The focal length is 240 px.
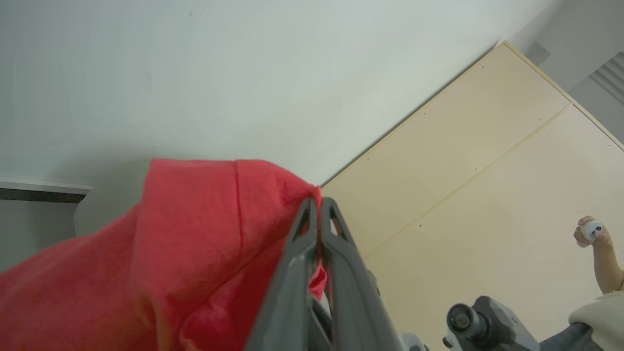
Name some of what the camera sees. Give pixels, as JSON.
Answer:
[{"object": "cloth", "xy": [195, 234]}, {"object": "beige panel", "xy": [487, 170]}]

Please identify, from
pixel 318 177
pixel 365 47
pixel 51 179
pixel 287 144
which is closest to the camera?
pixel 51 179

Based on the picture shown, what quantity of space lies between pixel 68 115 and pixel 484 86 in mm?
1507

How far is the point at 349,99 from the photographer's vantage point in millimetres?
1004

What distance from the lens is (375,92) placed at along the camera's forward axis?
1076 millimetres

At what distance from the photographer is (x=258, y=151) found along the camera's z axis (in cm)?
94.9

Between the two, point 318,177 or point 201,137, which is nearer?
point 201,137

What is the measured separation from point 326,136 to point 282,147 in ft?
0.823

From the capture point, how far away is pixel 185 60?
1.696ft

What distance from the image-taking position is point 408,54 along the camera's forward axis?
3.236ft

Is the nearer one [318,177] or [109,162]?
[109,162]

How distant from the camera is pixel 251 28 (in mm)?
548

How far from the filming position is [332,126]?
110.6 centimetres

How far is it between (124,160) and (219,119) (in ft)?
0.902

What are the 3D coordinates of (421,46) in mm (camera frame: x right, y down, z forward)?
(466, -592, 988)

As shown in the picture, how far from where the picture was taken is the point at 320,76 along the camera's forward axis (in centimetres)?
81.1

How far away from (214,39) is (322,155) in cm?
82.9

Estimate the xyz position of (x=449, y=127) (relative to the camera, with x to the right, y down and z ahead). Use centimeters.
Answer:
(67.4, -28.5, 114.7)
